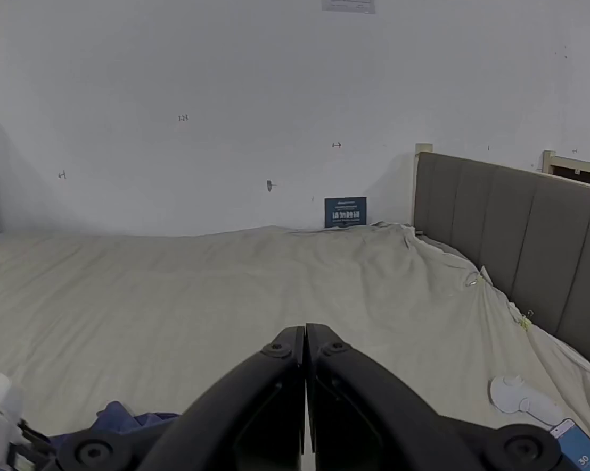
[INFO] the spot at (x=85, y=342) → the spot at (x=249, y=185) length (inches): 33.4
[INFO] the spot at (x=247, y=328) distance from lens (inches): 23.8
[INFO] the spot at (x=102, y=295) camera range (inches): 27.4
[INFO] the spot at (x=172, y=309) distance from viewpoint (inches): 26.1
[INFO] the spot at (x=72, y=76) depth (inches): 38.9
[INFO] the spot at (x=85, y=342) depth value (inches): 20.4
